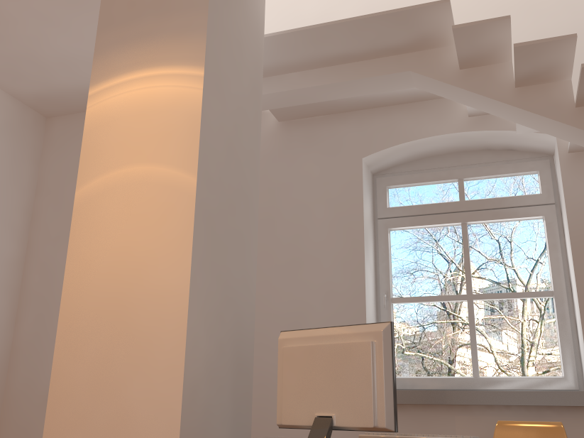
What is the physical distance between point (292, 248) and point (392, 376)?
2.38 meters

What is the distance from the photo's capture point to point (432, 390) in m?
4.31

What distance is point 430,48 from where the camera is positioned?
389cm

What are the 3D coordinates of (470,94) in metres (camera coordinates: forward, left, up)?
(3.76, -1.07, 0.75)

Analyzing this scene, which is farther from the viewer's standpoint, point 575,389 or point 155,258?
point 575,389

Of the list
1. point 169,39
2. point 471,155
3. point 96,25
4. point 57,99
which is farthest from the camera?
point 57,99

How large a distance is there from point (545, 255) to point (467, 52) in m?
3.03

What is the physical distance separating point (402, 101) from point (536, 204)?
1.18 meters

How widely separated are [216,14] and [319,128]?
1853mm

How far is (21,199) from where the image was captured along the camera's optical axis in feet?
17.6

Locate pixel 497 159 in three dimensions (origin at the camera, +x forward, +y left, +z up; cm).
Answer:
(460, -150, 44)

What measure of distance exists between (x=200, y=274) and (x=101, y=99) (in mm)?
1033

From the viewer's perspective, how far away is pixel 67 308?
2.73 m

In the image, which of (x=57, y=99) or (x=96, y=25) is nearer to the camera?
(x=96, y=25)

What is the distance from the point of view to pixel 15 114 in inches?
211

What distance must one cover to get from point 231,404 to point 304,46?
2.19 m

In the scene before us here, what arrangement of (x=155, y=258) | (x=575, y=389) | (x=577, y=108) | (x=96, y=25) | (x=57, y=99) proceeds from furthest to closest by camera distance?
(x=57, y=99), (x=96, y=25), (x=575, y=389), (x=577, y=108), (x=155, y=258)

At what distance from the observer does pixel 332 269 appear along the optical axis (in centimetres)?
441

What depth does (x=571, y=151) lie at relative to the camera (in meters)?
4.08

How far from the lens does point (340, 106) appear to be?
465 cm

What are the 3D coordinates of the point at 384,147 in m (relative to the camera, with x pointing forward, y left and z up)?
(4.55, -0.67, 0.52)

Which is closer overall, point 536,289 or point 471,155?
point 471,155

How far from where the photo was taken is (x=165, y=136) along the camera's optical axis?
2.82 metres
